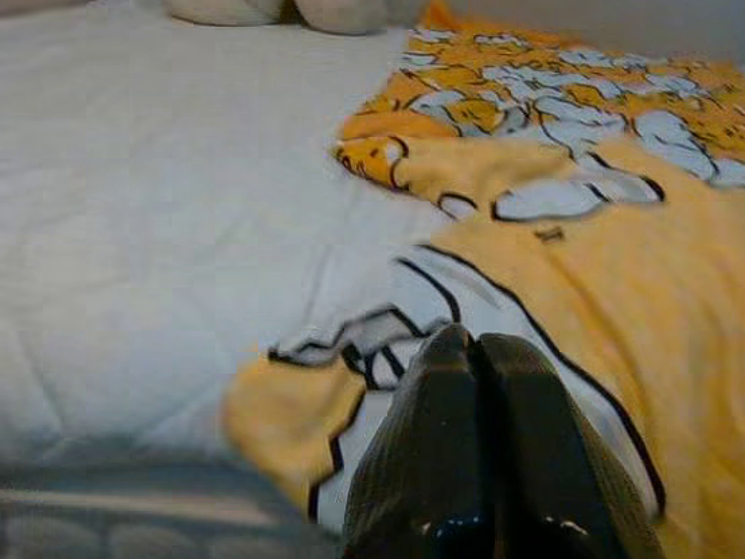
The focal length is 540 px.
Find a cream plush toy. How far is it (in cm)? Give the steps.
Location: (339, 10)
Opposite edges: (168, 10), (386, 10)
Span in the image = 386 − 168 = 218 px
Actual span ≈ 46.2 cm
Distance = focal length × actual span / span in the image = 540 × 46.2 / 218 = 114.4 cm
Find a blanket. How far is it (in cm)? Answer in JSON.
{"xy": [655, 211], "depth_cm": 42.4}
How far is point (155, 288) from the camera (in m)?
0.383
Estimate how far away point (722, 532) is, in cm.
29.1
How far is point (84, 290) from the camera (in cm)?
37.6
